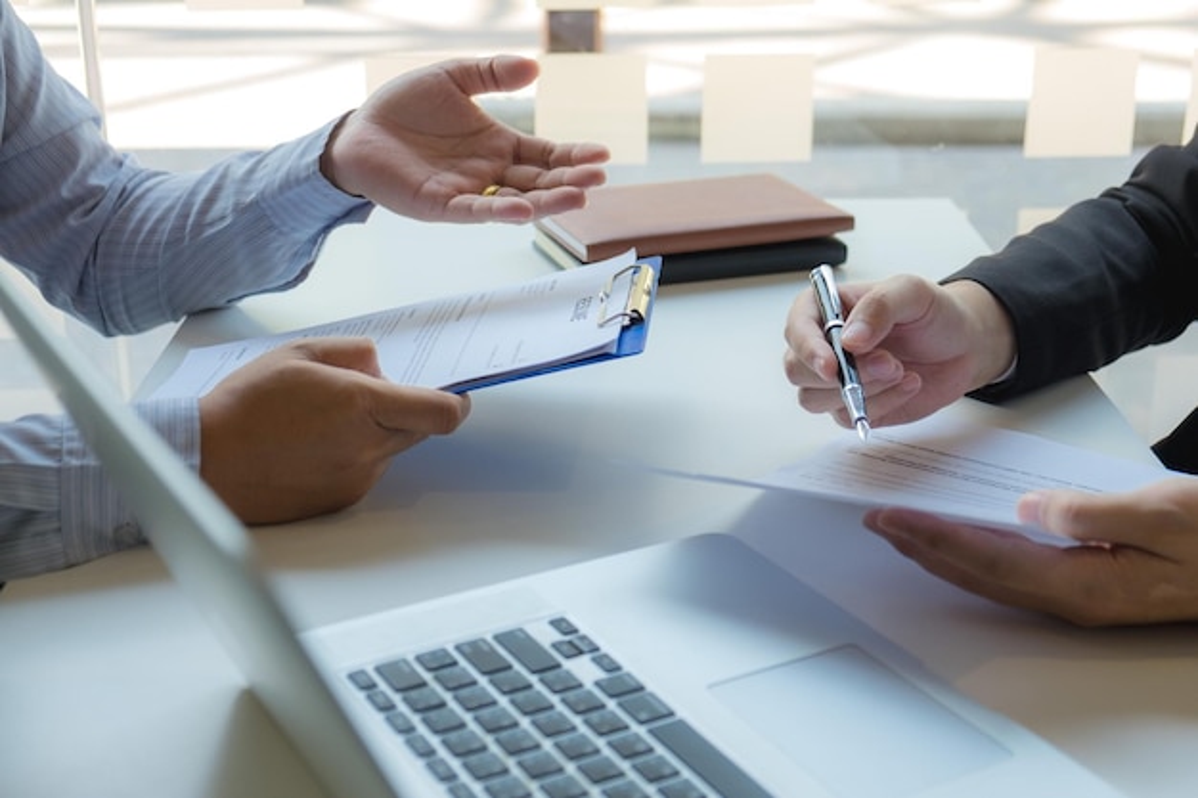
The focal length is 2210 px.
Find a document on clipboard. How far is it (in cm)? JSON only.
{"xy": [473, 332], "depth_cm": 131.7}
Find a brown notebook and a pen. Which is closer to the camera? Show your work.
Brown notebook: pixel (693, 217), depth ≈ 158.6 cm
Pen: pixel (843, 356), depth ≈ 125.8 cm
Comparison: 125.8 < 158.6
Answer: pen
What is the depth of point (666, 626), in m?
1.07
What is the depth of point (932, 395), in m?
1.31
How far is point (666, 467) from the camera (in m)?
1.25
